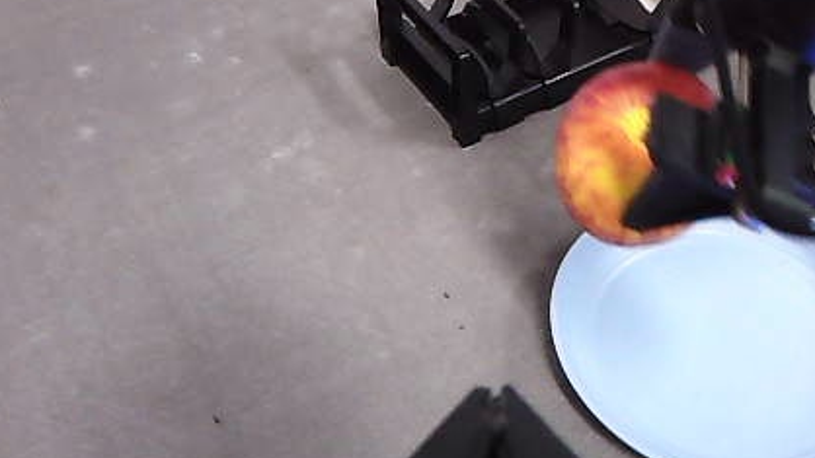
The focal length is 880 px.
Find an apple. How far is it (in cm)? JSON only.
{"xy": [605, 166], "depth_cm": 38.4}
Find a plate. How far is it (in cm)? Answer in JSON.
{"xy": [747, 357], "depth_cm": 49.1}
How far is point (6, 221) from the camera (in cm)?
56.5
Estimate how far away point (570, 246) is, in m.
0.55
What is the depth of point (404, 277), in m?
0.54
